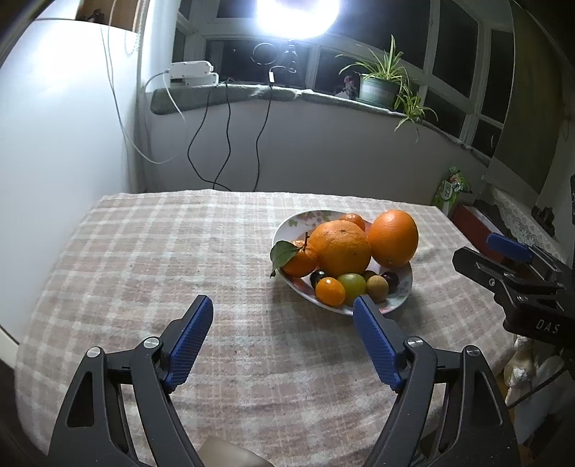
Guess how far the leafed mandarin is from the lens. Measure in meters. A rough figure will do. 0.21
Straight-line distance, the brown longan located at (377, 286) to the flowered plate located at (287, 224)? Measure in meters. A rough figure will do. 0.14
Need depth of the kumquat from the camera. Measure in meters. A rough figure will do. 0.19
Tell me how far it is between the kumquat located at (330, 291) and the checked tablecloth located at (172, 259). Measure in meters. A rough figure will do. 0.19
